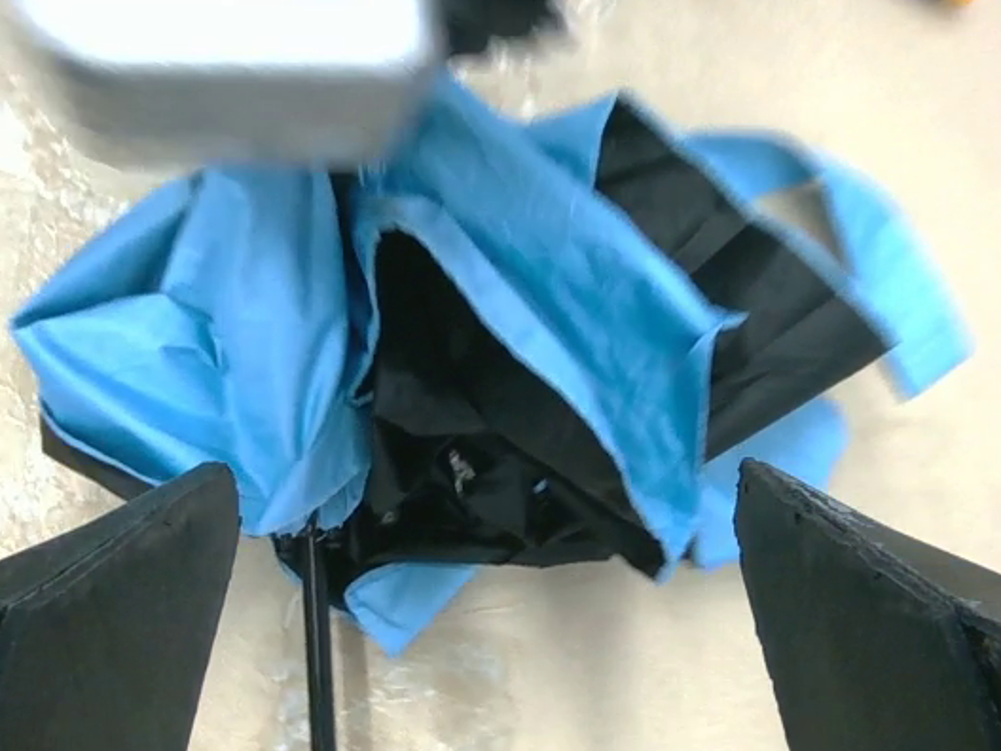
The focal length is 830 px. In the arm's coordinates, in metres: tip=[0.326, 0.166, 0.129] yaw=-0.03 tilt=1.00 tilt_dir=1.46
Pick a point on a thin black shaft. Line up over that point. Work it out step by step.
Thin black shaft: pixel (315, 583)
Spot straight below the gripper: (447, 529)
Offset right in the image: about -0.039 m
Offset up in the image: about -0.015 m
Image right, in the arm's axes = (cos(yaw), sin(yaw)) = (cos(-0.03), sin(-0.03)) = (1.000, -0.030)
Image up, in the arm's axes = (-sin(yaw), cos(yaw)) = (0.030, 1.000)
Move = offset right * image right + offset up * image up = -0.039 * (1.000, -0.030) + (-0.015) * (0.030, 1.000) = (-0.039, -0.014) m
New position = tip + move = (0.326, 0.166) + (-0.039, -0.014) = (0.287, 0.152) m
Length of the move = sqrt((-0.039)^2 + (-0.014)^2) = 0.041 m
Lined up before moving (within 0.02 m)? 0.041 >= 0.02, so no
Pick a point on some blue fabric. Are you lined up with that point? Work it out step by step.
Blue fabric: pixel (198, 332)
Spot straight below the gripper: (447, 529)
Offset right in the image: about -0.065 m
Offset up in the image: about 0.048 m
Image right, in the arm's axes = (cos(yaw), sin(yaw)) = (cos(-0.03), sin(-0.03)) = (1.000, -0.030)
Image up, in the arm's axes = (-sin(yaw), cos(yaw)) = (0.030, 1.000)
Move = offset right * image right + offset up * image up = -0.065 * (1.000, -0.030) + 0.048 * (0.030, 1.000) = (-0.064, 0.050) m
New position = tip + move = (0.326, 0.166) + (-0.064, 0.050) = (0.262, 0.216) m
Length of the move = sqrt((-0.064)^2 + 0.050^2) = 0.081 m
Lined up (within 0.02 m)? 0.081 >= 0.02, so no
